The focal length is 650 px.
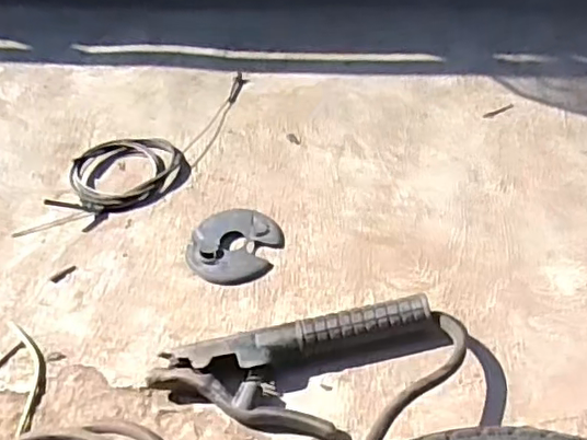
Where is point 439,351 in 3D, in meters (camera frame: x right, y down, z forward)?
(0.143, 0.129, 0.628)

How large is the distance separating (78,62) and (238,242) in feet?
1.66

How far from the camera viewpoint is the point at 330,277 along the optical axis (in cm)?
72.1

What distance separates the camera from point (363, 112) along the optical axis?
92.6 cm

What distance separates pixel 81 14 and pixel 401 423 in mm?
975

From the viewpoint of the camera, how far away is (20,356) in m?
0.69

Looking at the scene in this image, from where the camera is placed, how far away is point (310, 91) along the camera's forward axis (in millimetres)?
971

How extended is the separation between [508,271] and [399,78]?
1.287ft

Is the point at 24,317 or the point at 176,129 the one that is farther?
the point at 176,129

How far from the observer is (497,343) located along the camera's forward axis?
640mm

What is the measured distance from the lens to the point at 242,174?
85.0cm

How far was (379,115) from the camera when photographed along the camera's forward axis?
3.011 feet

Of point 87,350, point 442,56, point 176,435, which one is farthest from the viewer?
point 442,56

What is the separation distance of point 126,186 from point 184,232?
0.12 metres

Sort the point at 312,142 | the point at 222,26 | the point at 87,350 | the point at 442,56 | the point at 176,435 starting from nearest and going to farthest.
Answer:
1. the point at 176,435
2. the point at 87,350
3. the point at 312,142
4. the point at 442,56
5. the point at 222,26

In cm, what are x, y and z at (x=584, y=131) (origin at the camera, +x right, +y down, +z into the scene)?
(38.5, -11.7, 84.3)

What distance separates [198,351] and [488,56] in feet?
2.15

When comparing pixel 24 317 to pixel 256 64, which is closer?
pixel 24 317

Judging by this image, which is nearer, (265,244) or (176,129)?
(265,244)

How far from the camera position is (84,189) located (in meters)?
0.85

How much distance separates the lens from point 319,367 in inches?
24.99

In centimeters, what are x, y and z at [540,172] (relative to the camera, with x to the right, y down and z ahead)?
(31.1, -6.0, 80.4)

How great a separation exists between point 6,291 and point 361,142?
0.48 metres
